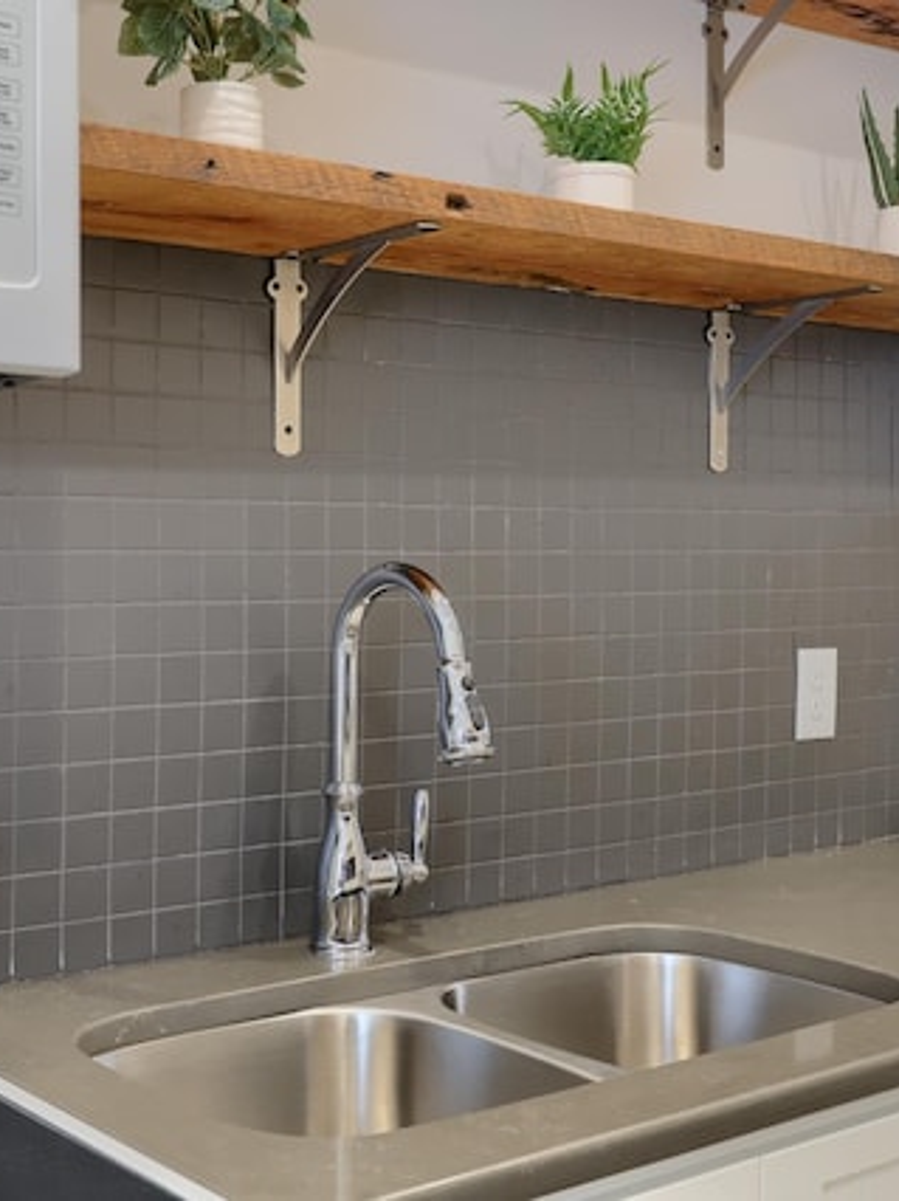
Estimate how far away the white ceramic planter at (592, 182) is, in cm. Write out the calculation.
Endpoints: (549, 175), (636, 186)
Real size ≈ 9.0 cm
Size in the image = sqrt((636 - 549)^2 + (186 - 175)^2) = 88 px
Focal length ≈ 1720 px
Distance = focal length * real size / size in the image = 1720 * 9.0 / 88 = 175.9 cm
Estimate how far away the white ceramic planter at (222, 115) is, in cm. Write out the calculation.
Endpoints: (180, 115), (263, 115)
Real size ≈ 7.3 cm
Size in the image = 263 - 180 = 83 px
Distance = focal length * real size / size in the image = 1720 * 7.3 / 83 = 151.3 cm
